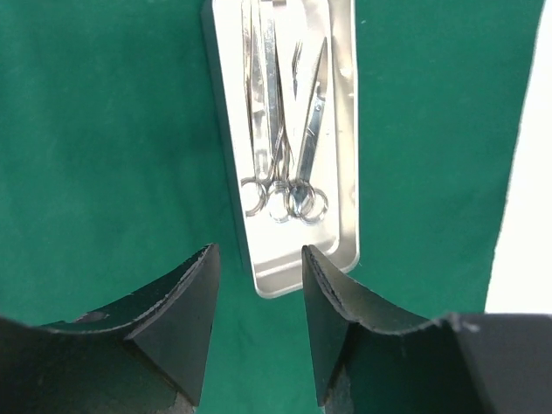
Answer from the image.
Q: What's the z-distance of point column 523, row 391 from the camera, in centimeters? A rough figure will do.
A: ~3cm
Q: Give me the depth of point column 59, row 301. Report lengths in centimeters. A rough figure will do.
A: ~22cm
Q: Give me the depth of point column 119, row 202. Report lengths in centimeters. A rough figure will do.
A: ~22cm
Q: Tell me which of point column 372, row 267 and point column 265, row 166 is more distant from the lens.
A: point column 372, row 267
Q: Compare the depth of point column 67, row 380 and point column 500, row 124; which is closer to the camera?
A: point column 67, row 380
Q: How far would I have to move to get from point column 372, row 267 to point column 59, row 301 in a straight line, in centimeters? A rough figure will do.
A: ~25cm
